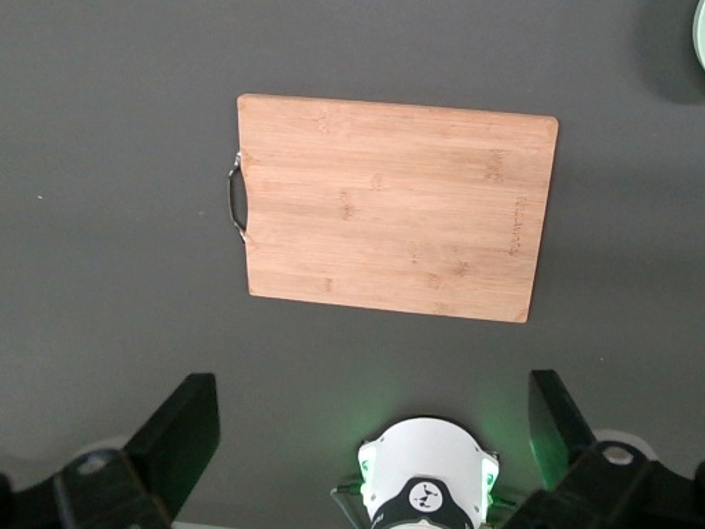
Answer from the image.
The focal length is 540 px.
In the wrist view, the vertical jog that puts the tool tip in line with the wooden cutting board at <387, 205> is 2.4 centimeters up.
The axial distance from the jaws to the wooden cutting board at <387, 205> is 41.8 centimeters.
